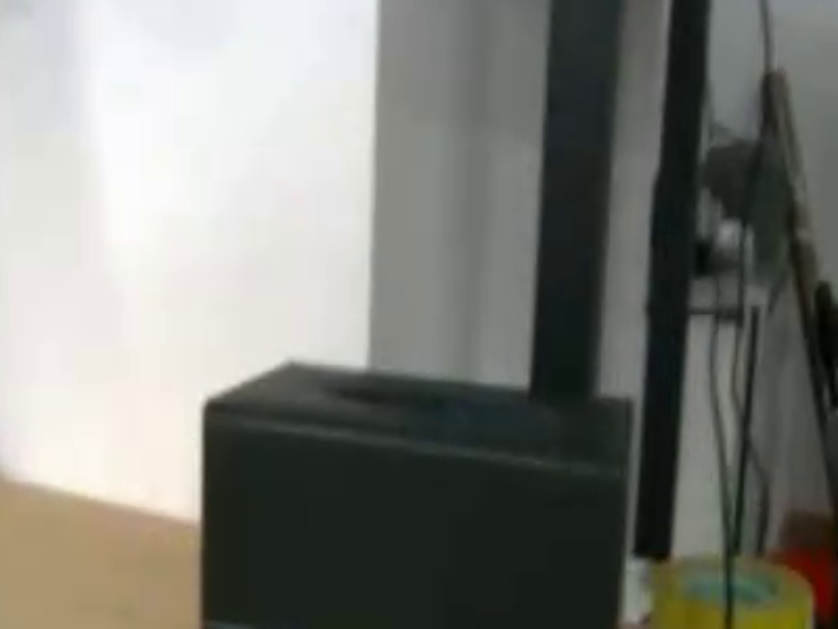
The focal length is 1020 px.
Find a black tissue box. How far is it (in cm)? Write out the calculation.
Position in the image: (403, 529)
Edge pixels: (204, 515), (623, 561)
Size in the image = √((623 - 204)² + (561 - 515)²) = 422 px
True size ≈ 19.5 cm
Distance from the camera = focal length · true size / size in the image = 1020 · 19.5 / 422 = 47.1 cm
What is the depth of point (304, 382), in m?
0.542
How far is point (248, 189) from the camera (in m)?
0.645
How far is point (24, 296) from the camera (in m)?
0.736
